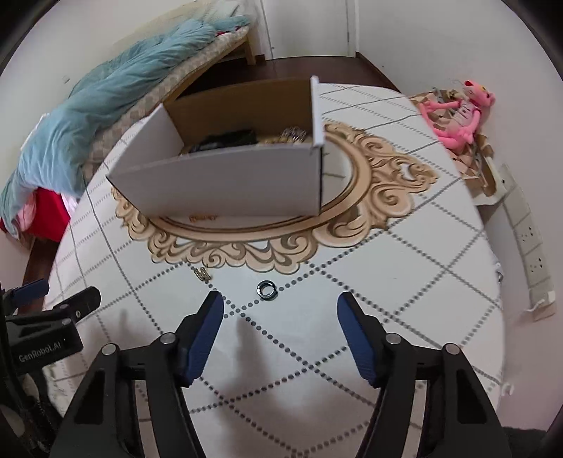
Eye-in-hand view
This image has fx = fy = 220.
Checking: how far is the white patterned tablecloth at column 405, row 299 from my camera right now?
A) 38 millimetres
B) 131 millimetres
C) 71 millimetres
Answer: B) 131 millimetres
Say which is more distant from the camera: the open white cardboard box at column 229, row 183 or the spot at pixel column 246, row 205.
A) the open white cardboard box at column 229, row 183
B) the spot at pixel column 246, row 205
Answer: B) the spot at pixel column 246, row 205
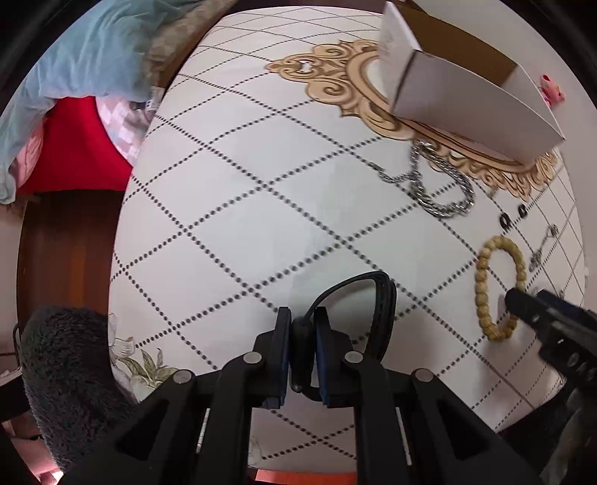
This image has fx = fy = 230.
Checking: how far is the table at column 231, row 223 from my camera right now?
A) 142 millimetres
B) 265 millimetres
C) 495 millimetres
Answer: A) 142 millimetres
Say which is more distant from the camera: the spot at pixel column 219, row 343 or the spot at pixel column 182, row 86.
A) the spot at pixel column 219, row 343
B) the spot at pixel column 182, row 86
Answer: B) the spot at pixel column 182, row 86
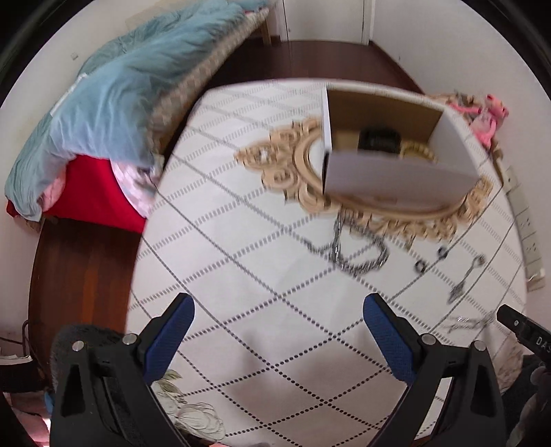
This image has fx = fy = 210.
Checking: how far is the spot at pixel column 133, row 109 from my camera right now?
A) 1109 millimetres
B) 261 millimetres
C) 127 millimetres
D) 538 millimetres
Answer: B) 261 millimetres
Say which is more distant from the camera: the spot at pixel column 108, row 153 or the spot at pixel column 205, row 305.
A) the spot at pixel column 205, row 305
B) the spot at pixel column 108, row 153
Answer: B) the spot at pixel column 108, row 153
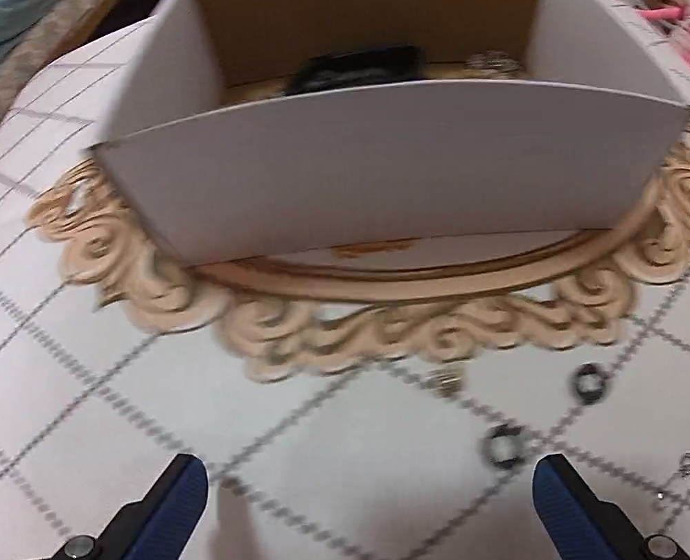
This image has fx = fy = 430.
Checking: how far is the table at column 40, row 421 from my camera right now?
A) 79 millimetres
B) 136 millimetres
C) 236 millimetres
Answer: B) 136 millimetres
Say which is more distant from the camera: the spot at pixel column 610, row 230 or the spot at pixel column 614, row 480.
A) the spot at pixel column 614, row 480
B) the spot at pixel column 610, row 230
Answer: B) the spot at pixel column 610, row 230
